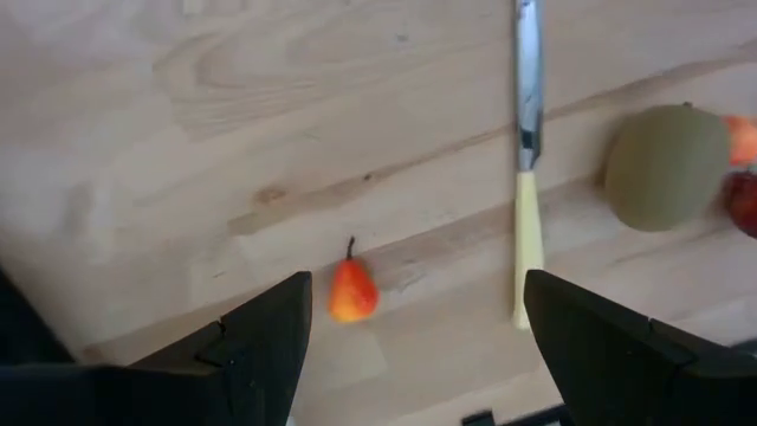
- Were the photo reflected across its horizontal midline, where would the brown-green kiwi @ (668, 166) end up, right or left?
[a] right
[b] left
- a
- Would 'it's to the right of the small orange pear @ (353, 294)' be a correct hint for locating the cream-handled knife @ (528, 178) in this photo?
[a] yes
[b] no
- a
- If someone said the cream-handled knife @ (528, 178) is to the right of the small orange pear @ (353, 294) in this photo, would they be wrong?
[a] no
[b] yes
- a
